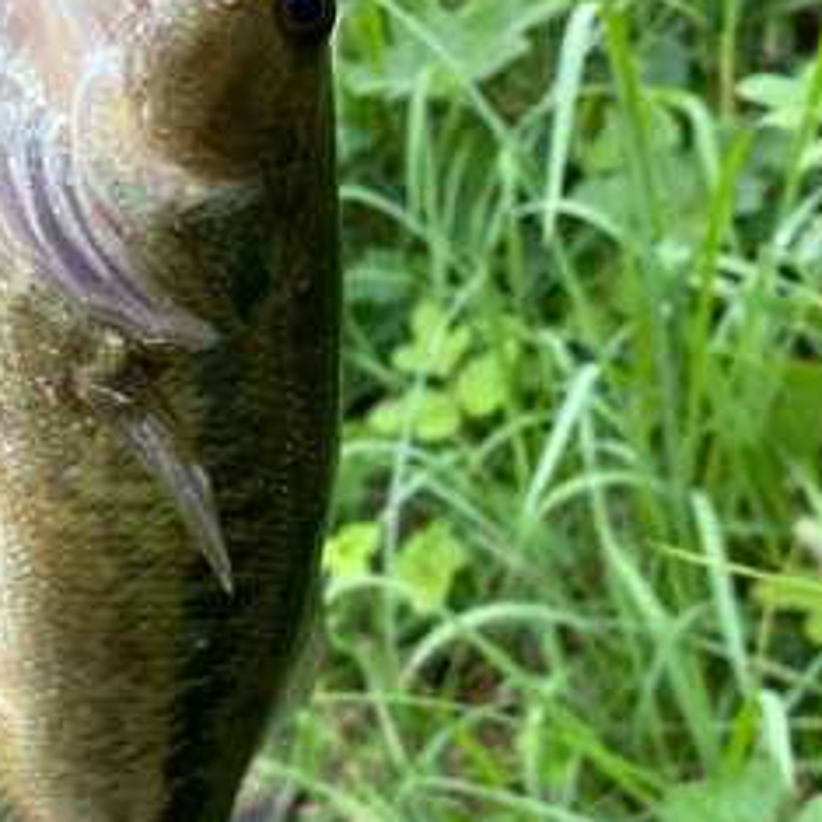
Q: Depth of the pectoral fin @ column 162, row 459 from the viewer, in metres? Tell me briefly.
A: The range from the camera to the pectoral fin @ column 162, row 459 is 0.337 metres.
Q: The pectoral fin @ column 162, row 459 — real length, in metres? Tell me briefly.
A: Taking its longest dimension, the pectoral fin @ column 162, row 459 measures about 0.045 metres.
